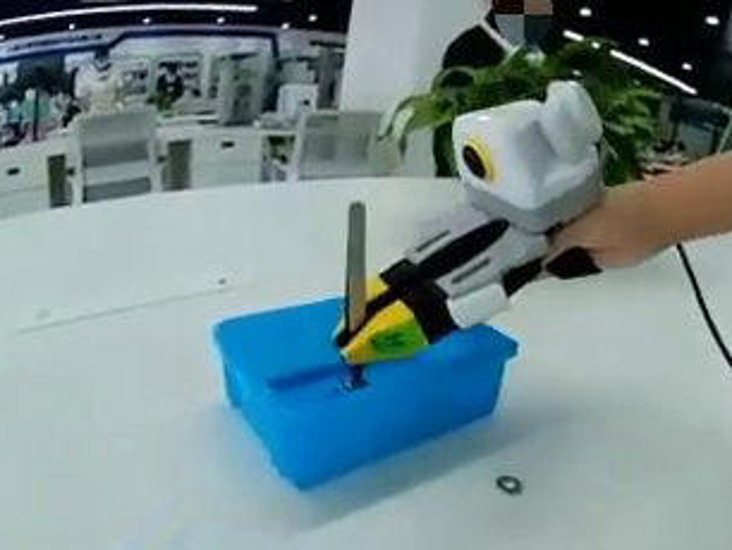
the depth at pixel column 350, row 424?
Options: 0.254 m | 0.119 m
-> 0.254 m
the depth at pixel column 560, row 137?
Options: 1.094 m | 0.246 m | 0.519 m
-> 0.246 m
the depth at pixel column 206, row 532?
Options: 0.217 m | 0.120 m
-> 0.217 m
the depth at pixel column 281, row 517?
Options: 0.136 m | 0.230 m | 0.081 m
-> 0.230 m
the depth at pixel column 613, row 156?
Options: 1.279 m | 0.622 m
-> 0.622 m
